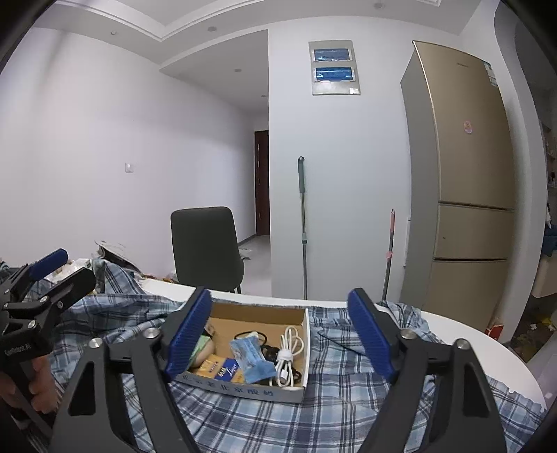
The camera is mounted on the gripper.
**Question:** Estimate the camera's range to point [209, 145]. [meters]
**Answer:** 2.721 m.

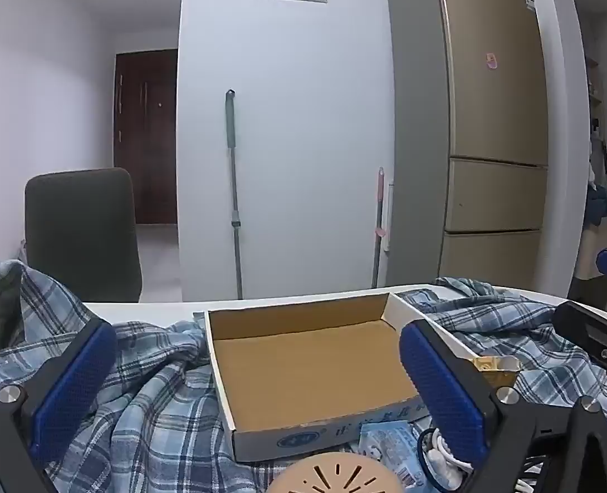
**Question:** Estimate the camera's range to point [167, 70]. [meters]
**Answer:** 3.383 m.

